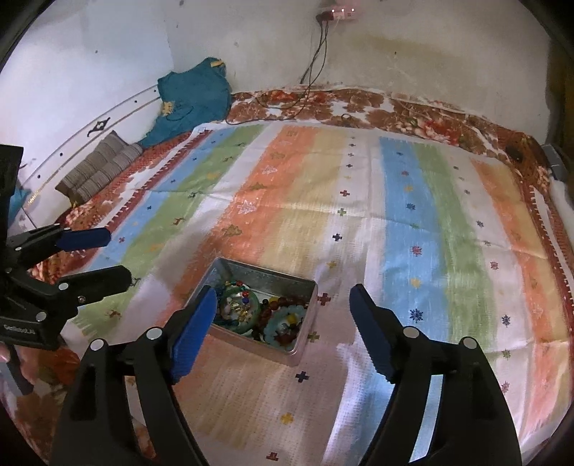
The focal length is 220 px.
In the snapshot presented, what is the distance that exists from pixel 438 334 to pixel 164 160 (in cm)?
88.3

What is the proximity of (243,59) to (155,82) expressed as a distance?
526 millimetres

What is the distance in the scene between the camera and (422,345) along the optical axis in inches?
2.57

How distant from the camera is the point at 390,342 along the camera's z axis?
0.07 meters

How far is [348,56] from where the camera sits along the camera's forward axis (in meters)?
0.70

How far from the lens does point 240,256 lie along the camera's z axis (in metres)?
0.36

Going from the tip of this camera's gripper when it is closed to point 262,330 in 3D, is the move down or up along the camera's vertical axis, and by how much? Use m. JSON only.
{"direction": "down", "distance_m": 0.091}

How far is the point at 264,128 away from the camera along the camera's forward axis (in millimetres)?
703

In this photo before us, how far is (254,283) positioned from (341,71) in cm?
96.8

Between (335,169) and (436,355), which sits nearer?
(436,355)

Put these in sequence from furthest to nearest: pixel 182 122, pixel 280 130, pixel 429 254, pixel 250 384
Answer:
pixel 182 122 > pixel 280 130 > pixel 429 254 > pixel 250 384

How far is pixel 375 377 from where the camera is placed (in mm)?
213

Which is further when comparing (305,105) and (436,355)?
(305,105)

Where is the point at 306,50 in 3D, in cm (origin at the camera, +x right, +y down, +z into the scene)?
(9.0, -83.3, 73.2)

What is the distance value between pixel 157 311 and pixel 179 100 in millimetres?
1012

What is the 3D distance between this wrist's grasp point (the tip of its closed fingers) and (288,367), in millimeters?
166

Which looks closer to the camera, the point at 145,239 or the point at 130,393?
the point at 130,393

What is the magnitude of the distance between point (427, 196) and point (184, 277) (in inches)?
20.36

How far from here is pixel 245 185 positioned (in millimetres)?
494

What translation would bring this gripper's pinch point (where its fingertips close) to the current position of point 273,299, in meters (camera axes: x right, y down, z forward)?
(-0.019, 0.055, 0.175)

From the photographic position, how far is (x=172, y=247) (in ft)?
1.27

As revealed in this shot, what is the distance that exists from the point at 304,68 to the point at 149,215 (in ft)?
2.97

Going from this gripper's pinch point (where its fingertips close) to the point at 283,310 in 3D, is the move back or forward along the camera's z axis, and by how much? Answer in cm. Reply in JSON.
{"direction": "forward", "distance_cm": 16.0}

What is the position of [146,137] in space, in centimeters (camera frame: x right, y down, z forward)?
(-64.5, -44.5, 79.1)

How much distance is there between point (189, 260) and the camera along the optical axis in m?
0.36

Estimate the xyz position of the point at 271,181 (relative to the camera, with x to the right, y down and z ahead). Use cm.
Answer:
(-3.4, -12.1, 49.5)

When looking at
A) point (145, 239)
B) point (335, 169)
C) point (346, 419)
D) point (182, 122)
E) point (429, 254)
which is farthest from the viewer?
point (182, 122)
